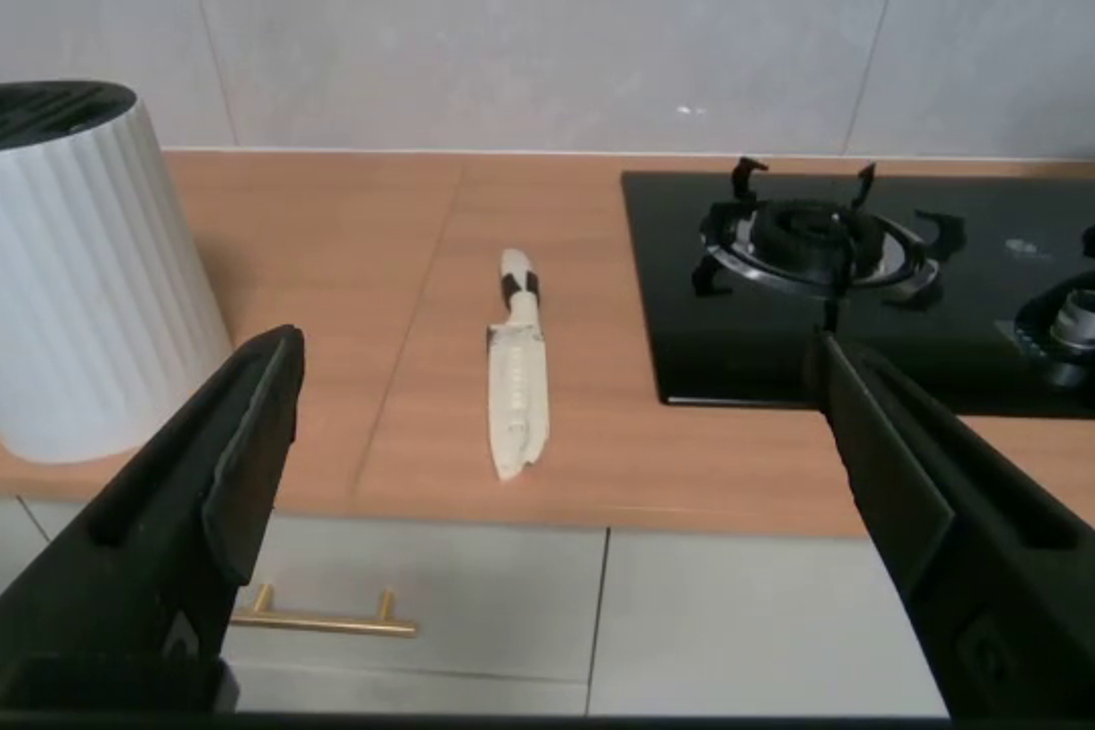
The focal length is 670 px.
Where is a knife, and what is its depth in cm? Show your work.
Pixel: (518, 366)
Opposite edges: (487, 365), (546, 365)
Span in the image = 546 - 487 = 59 px
Actual span ~ 4.3 cm
Distance from the camera = focal length * actual span / span in the image = 670 * 4.3 / 59 = 48.8 cm
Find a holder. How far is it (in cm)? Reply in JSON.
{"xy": [37, 274], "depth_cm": 35.8}
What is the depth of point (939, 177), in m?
0.752
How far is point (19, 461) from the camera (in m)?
0.430
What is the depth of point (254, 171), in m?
0.787
